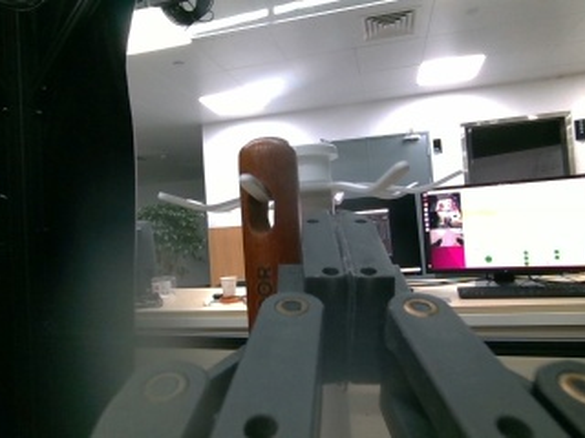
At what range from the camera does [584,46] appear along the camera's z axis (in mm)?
3329

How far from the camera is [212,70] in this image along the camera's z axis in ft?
11.538

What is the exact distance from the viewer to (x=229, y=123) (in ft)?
15.368

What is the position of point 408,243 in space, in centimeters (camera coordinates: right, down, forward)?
(48.8, 10.4, 165.9)

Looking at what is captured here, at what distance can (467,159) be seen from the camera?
400.4 cm

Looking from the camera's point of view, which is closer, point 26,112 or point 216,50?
point 26,112

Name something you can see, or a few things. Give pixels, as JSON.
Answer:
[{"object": "handle", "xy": [269, 229]}, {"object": "white hook", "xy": [253, 188]}]

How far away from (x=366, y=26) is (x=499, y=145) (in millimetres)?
1952

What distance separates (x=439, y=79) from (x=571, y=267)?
2904mm

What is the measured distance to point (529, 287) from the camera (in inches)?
56.43

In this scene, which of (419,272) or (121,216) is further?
(419,272)

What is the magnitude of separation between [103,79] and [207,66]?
7.667ft

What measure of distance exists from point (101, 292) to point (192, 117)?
3646 millimetres

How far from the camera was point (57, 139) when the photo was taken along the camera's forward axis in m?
1.314

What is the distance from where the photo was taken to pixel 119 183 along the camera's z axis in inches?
50.56

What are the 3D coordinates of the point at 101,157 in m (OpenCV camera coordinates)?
(-0.621, -0.199, 1.295)

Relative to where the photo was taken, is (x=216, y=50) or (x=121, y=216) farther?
(x=216, y=50)

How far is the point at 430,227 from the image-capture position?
160.9cm
